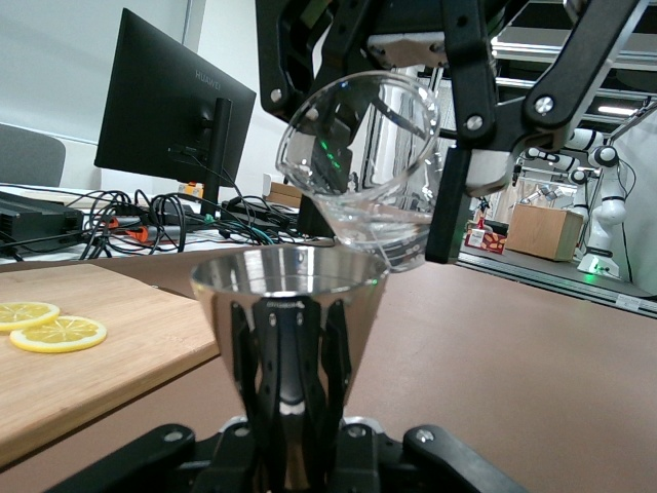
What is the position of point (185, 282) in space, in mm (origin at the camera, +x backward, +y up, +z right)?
(-538, -43, -200)

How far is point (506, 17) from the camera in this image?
0.561 ft

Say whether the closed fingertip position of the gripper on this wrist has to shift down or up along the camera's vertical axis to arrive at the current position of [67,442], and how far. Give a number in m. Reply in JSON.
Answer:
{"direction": "down", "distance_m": 0.043}

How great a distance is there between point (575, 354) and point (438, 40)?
0.601 metres

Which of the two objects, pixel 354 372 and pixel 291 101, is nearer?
pixel 354 372

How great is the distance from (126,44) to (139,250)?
1.443 ft

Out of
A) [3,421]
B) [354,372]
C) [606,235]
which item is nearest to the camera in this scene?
[354,372]

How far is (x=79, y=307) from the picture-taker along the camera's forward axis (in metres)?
0.352

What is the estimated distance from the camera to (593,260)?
2243 mm

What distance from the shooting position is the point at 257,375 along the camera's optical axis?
8.9 centimetres

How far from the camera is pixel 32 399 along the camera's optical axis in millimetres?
223

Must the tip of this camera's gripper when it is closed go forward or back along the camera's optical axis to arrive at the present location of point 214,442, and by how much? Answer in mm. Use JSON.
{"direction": "back", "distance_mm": 51}

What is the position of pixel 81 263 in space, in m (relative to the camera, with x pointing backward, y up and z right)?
(-0.519, -0.016, -0.330)

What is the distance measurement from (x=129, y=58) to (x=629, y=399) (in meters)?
1.014

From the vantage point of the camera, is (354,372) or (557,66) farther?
(557,66)

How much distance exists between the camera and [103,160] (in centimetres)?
82.1

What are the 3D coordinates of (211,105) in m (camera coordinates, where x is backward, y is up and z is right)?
(-1.081, 0.398, -0.329)

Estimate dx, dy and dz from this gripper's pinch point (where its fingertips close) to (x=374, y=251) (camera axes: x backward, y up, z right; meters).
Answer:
(-0.003, 0.062, 0.028)

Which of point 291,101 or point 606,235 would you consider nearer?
point 291,101

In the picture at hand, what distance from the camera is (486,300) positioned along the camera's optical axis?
866 millimetres

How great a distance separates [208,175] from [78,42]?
6.205ft

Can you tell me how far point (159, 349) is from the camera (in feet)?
1.014

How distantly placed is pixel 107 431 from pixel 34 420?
3.8cm

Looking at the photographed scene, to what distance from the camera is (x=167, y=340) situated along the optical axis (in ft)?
1.072

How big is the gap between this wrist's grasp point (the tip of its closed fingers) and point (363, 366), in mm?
245

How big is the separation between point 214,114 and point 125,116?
0.248 meters

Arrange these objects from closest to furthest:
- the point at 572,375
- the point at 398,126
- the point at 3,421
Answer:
the point at 398,126 → the point at 3,421 → the point at 572,375
